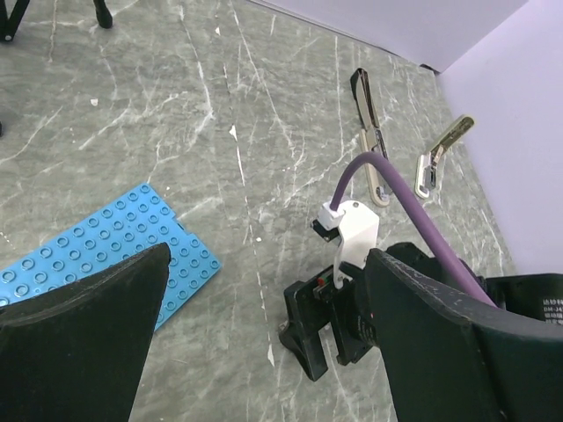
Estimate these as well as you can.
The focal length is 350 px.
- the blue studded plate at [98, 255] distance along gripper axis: 9.4cm.
